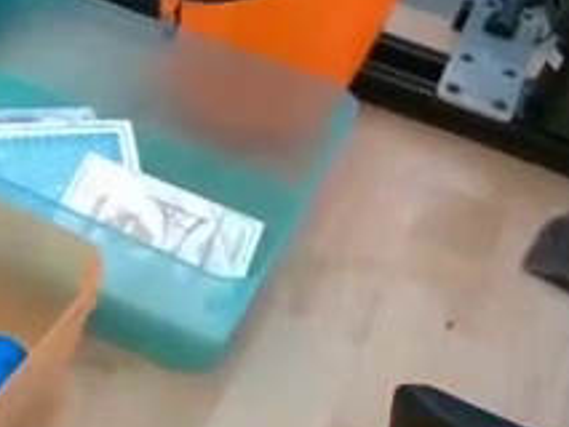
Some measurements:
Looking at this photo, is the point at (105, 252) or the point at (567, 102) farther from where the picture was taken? the point at (567, 102)
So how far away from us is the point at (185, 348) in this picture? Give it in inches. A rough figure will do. 15 inches
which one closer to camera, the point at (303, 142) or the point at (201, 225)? the point at (201, 225)
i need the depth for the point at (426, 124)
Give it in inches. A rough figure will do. 24 inches
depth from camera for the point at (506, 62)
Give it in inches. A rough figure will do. 26 inches
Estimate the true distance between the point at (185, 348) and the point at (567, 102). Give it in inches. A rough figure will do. 13 inches
